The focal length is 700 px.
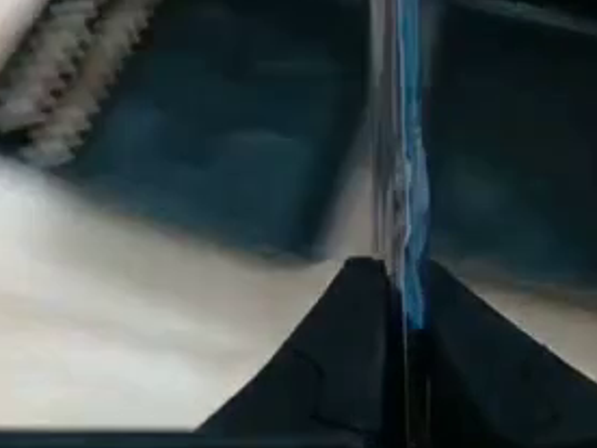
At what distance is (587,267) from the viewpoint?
25.0cm

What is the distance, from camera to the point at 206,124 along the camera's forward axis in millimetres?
269

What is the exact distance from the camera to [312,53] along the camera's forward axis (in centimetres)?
28.6

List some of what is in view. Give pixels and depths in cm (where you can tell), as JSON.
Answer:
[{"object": "black tray", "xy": [546, 146], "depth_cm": 26.8}, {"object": "thin shiny stick", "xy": [392, 33]}]

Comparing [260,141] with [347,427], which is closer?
[347,427]

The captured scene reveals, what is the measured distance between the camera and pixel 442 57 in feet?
0.924

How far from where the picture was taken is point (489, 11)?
0.292 metres

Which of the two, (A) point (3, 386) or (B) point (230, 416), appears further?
(A) point (3, 386)

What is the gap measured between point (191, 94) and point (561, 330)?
163 mm

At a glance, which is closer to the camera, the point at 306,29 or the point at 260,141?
the point at 260,141

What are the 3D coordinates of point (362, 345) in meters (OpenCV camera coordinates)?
(0.007, 0.013, 0.076)

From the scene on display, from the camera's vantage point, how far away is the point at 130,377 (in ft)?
0.766

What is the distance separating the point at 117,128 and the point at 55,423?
105 millimetres

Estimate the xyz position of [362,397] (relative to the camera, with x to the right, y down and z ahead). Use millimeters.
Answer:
(6, 16, 65)

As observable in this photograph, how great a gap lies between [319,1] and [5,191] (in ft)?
0.484

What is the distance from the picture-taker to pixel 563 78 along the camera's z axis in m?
0.281

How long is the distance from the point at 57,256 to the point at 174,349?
0.053 m

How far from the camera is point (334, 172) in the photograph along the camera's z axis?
0.869 ft
